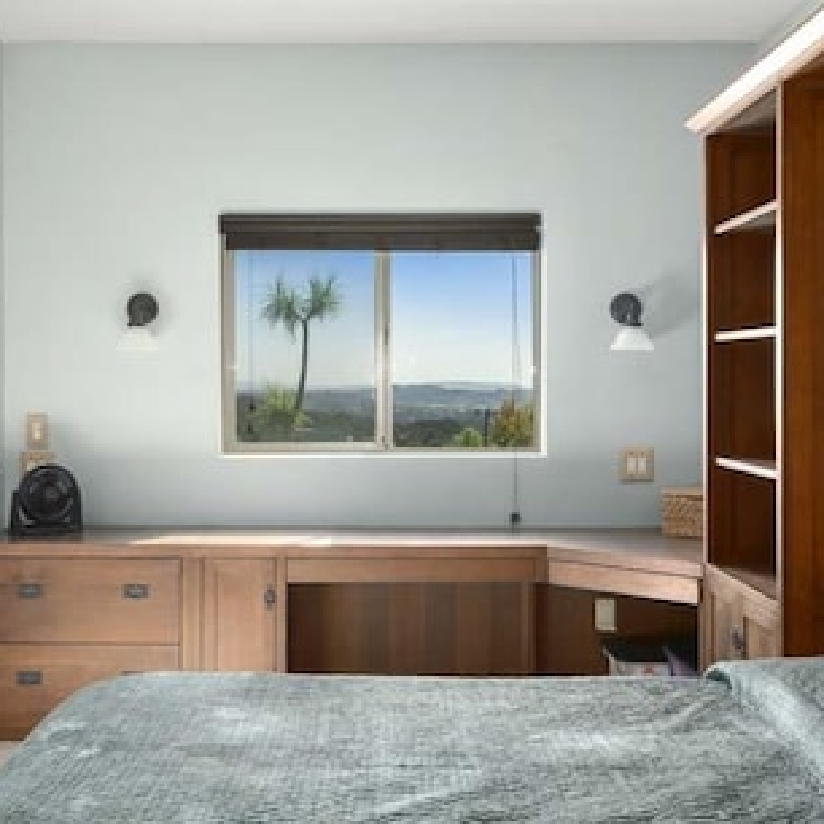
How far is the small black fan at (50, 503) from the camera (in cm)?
388.5
